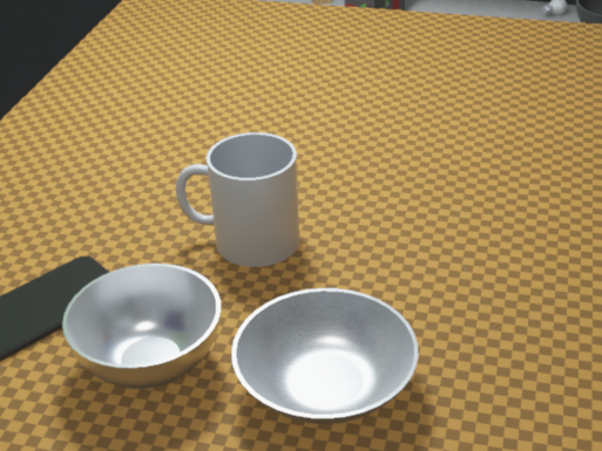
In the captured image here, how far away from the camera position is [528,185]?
3.413 ft

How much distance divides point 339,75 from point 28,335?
23.63 inches

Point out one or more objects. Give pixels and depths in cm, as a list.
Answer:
- bowl (325, 355): 82.6 cm
- phone (20, 314): 87.9 cm
- mug (249, 204): 89.4 cm

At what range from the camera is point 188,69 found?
1302 millimetres

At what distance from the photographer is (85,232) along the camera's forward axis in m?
0.996

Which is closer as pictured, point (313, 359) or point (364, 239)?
point (313, 359)

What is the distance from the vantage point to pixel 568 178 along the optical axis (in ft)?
3.442

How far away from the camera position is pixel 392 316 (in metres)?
0.813

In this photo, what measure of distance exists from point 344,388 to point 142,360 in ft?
0.600

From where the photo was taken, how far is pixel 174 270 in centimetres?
85.1

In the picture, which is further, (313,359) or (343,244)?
(343,244)

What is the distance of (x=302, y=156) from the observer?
1.107 meters

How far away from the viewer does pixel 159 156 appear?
3.666ft

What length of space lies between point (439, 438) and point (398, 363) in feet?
0.243

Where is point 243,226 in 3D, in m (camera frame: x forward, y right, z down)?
(0.910, -0.056, 0.001)

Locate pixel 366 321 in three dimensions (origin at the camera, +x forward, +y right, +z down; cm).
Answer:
(83.0, 5.9, 8.6)

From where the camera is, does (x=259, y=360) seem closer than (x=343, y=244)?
Yes

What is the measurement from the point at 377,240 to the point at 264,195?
14.5 centimetres
